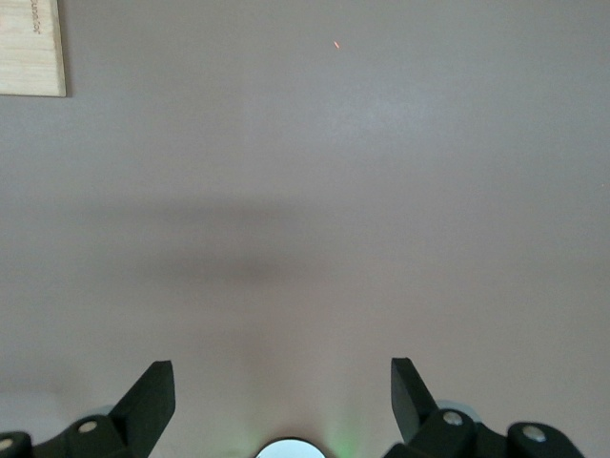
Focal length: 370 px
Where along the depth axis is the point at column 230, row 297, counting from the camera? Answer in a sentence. The estimated depth of the point at column 230, row 297 from the camera is 63.4 centimeters.
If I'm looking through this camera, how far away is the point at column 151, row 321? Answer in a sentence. The point at column 151, row 321 appears at a camera distance of 64.5 centimeters.
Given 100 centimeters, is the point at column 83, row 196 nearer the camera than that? yes
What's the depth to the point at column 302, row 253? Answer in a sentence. The z-distance from the camera to the point at column 302, row 253 is 61.6 centimeters.
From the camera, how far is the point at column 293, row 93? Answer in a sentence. From the look of it, the point at column 293, row 93 is 56.1 centimeters from the camera.
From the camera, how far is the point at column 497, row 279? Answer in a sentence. The point at column 497, row 279 sits 62.2 centimeters from the camera.
